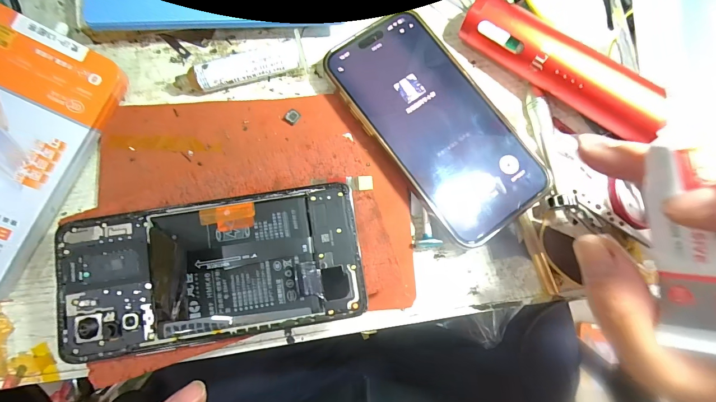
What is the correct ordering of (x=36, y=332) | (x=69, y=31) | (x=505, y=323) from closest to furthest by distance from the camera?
(x=36, y=332) < (x=69, y=31) < (x=505, y=323)

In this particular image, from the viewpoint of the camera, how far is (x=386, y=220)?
21.7 centimetres

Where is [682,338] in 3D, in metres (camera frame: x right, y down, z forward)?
(0.129, 0.055, 0.131)

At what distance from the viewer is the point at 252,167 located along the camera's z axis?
193 millimetres

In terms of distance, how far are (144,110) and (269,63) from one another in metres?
0.090

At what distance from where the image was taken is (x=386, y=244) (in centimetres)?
19.1

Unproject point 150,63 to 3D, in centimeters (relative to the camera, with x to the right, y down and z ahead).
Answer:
(-14.9, -9.9, 23.7)

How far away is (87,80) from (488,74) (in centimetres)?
27.1

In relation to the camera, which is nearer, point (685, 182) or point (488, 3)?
point (685, 182)

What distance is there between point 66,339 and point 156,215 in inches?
2.98

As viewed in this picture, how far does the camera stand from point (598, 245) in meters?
0.144

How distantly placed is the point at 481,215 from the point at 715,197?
0.352ft

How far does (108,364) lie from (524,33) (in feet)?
1.025

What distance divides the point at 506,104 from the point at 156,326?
0.267 meters

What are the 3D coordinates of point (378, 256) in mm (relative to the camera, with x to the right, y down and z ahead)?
(12, 32, 190)

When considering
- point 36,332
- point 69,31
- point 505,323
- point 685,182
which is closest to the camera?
point 685,182

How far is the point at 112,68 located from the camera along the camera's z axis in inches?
8.44

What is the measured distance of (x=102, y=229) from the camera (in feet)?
0.590

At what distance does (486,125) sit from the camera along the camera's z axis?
21.9cm

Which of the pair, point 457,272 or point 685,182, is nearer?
point 685,182

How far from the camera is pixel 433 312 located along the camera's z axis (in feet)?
0.720

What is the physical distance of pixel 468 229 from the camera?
0.207m

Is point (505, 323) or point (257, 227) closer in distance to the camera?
point (257, 227)
